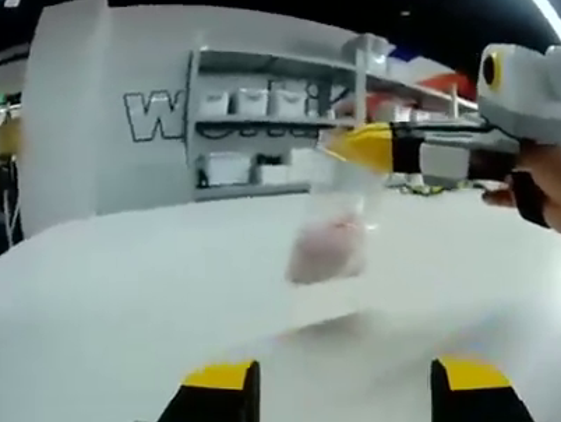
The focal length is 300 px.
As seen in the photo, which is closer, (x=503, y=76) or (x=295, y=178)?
(x=503, y=76)

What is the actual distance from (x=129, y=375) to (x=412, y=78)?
13.932ft

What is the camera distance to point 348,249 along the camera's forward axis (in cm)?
21.2

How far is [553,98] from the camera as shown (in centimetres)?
11.9

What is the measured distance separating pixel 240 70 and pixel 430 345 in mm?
2983

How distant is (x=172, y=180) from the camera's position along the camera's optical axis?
2.37 m

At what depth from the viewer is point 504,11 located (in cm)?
217.9

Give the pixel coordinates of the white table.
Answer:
(74, 317)

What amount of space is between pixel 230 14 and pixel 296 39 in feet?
2.69

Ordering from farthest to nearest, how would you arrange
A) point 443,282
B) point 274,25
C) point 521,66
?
point 274,25 > point 443,282 > point 521,66

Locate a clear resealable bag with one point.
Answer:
(328, 245)

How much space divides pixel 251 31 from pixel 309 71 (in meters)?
0.81

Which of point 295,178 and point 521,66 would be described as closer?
point 521,66

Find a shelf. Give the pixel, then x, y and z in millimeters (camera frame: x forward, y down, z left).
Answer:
(256, 129), at (3007, -846, 276)

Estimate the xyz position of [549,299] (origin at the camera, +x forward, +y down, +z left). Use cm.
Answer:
(21.1, 9.5, -28.9)

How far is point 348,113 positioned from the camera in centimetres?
303.7

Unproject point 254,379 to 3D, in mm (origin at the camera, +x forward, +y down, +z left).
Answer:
(90, 57, 11)

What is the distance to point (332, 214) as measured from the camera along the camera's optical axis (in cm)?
21.2

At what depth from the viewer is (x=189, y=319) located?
10.29 inches

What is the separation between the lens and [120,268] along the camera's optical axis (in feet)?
1.33
